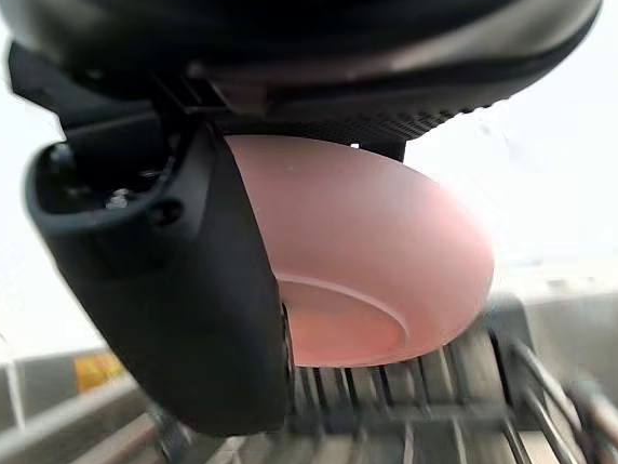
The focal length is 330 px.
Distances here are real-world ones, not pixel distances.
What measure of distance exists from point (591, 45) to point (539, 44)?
39.2cm

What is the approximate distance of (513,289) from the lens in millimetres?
210

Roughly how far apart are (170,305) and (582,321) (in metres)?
0.231

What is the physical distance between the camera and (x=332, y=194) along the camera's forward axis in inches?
3.16

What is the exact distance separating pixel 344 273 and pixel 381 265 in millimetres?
10

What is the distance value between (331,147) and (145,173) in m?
0.045

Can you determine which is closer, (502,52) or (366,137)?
(502,52)

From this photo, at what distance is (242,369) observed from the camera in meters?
0.068

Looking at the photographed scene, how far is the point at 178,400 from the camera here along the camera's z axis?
0.070 meters

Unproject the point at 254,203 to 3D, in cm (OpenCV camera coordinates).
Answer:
(-1.4, -0.7, 8.0)

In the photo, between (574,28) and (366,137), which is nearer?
(574,28)

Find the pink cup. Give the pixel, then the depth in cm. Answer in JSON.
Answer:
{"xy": [388, 259], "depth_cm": 8.6}

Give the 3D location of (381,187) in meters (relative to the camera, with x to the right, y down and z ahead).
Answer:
(0.018, -0.011, 0.081)

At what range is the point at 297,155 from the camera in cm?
8.1

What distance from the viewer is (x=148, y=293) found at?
0.174 feet

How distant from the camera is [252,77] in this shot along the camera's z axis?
0.050m

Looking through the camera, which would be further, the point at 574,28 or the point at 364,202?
the point at 364,202

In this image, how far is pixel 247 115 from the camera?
63 millimetres
